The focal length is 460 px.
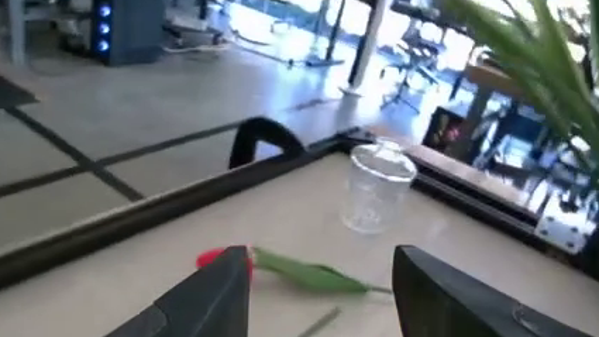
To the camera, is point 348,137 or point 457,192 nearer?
point 457,192

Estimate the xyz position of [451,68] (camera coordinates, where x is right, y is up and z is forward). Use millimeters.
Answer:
(1422, 935, 4387)

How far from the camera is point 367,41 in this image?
4.248 metres

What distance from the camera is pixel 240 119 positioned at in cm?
312.2

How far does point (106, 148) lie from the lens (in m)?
2.286

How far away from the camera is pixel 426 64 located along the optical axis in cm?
448.0

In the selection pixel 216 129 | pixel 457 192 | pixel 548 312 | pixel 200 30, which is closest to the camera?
pixel 548 312

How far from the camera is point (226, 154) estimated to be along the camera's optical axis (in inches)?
101.22

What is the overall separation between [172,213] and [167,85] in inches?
123.00

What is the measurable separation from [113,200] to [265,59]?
3.105 metres

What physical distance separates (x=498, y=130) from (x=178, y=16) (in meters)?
3.189

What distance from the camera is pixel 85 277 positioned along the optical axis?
1.112 feet

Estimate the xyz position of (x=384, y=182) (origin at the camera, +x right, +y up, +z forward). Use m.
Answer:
(0.085, -0.015, 0.469)

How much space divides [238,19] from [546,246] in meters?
4.981

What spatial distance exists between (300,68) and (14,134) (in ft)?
10.089

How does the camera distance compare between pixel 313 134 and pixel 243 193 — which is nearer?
pixel 243 193

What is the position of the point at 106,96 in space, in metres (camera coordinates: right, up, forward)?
(-1.241, 0.460, 2.892)

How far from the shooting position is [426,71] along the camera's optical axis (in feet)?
14.690

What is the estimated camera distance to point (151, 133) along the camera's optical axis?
2573mm

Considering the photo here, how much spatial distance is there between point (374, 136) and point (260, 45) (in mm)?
4503

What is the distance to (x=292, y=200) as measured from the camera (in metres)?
0.526

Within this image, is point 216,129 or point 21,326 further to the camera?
point 216,129

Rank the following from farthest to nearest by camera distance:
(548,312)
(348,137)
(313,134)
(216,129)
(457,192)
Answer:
(313,134) > (216,129) > (348,137) > (457,192) > (548,312)
